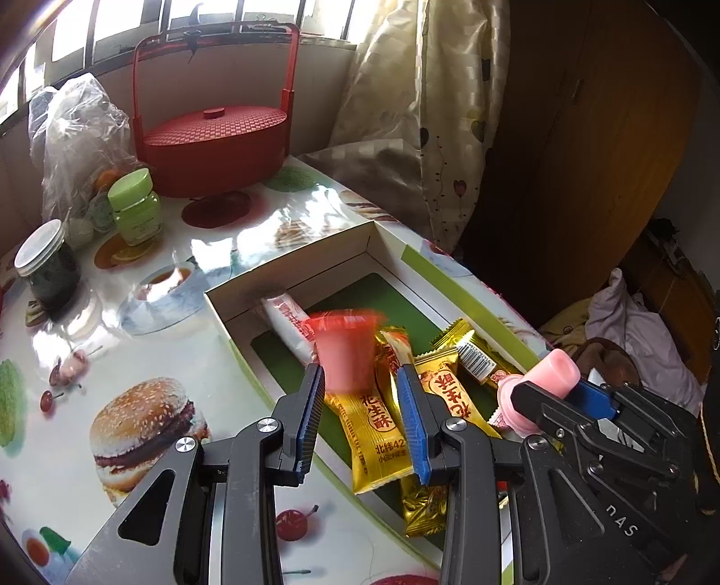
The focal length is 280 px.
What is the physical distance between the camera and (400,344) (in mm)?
167

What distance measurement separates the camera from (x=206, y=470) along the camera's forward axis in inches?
2.47

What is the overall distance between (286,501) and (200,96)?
55.4 centimetres

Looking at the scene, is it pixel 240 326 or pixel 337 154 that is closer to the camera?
pixel 240 326

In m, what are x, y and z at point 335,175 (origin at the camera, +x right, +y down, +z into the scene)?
(-0.046, -0.266, 0.536)

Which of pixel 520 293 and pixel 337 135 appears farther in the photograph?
pixel 520 293

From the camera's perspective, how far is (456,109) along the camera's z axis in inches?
17.86

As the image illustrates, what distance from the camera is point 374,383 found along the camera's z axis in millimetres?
145

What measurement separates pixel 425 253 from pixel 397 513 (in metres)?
0.22

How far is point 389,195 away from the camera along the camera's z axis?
1.773 ft

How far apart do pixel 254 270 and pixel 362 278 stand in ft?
0.30

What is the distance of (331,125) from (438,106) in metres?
0.26

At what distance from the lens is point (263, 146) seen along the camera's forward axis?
288 millimetres

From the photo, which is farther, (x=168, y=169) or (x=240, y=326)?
(x=168, y=169)

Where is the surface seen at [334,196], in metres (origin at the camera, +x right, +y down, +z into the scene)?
(-0.028, -0.125, 0.311)

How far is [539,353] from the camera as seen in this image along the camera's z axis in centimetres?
20.8

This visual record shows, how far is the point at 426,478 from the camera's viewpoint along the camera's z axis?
0.07 metres

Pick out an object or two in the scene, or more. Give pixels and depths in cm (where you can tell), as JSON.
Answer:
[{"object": "desk", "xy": [149, 360], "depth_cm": 14.7}, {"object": "green jar", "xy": [135, 207], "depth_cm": 18.8}, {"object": "red jelly cup", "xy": [347, 351], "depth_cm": 13.2}, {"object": "dark jar", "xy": [50, 266]}, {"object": "open box", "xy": [288, 275], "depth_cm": 19.0}, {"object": "red lidded basket", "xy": [216, 149], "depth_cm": 24.3}]
